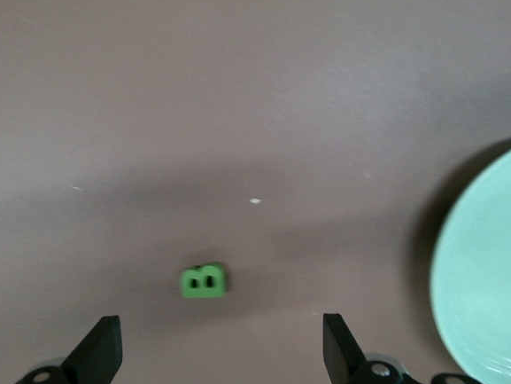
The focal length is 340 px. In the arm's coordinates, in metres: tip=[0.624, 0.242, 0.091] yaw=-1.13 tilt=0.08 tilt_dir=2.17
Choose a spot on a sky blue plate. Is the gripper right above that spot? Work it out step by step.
Sky blue plate: pixel (477, 291)
Going straight down, the gripper lands at: (238, 259)
Offset right in the picture ~ 0.173 m
Offset up in the picture ~ -0.022 m
Picture right, in the arm's axes = (cos(yaw), sin(yaw)) = (cos(-1.13), sin(-1.13)) = (0.427, -0.904)
Picture up, in the arm's axes = (-sin(yaw), cos(yaw)) = (0.904, 0.427)
Move = offset right * picture right + offset up * picture up = 0.173 * (0.427, -0.904) + (-0.022) * (0.904, 0.427) = (0.054, -0.166) m
Goal = tip + move = (0.624, 0.242) + (0.054, -0.166) = (0.678, 0.076) m
Distance to move = sqrt(0.054**2 + (-0.166)**2) = 0.175 m
Lined up (within 0.02 m)? 0.175 >= 0.02, so no
